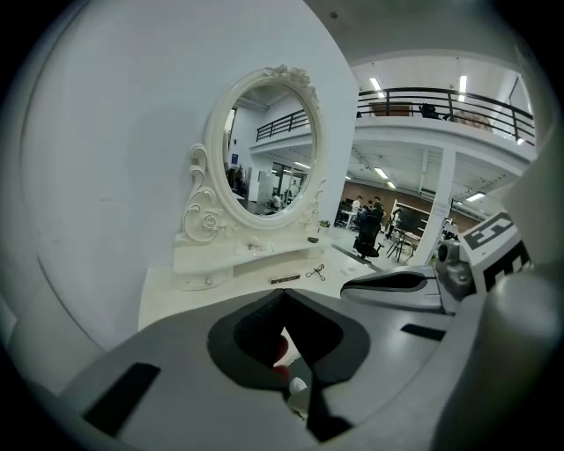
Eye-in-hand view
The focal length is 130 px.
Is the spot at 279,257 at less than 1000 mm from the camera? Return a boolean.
true
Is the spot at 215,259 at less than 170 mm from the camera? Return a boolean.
false
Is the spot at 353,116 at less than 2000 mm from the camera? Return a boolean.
true
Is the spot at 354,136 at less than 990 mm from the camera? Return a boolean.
false
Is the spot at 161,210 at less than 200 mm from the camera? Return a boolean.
false
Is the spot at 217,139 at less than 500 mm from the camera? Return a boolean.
true
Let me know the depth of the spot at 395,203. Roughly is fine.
4142 mm
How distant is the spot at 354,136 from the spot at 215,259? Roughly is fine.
3425 mm
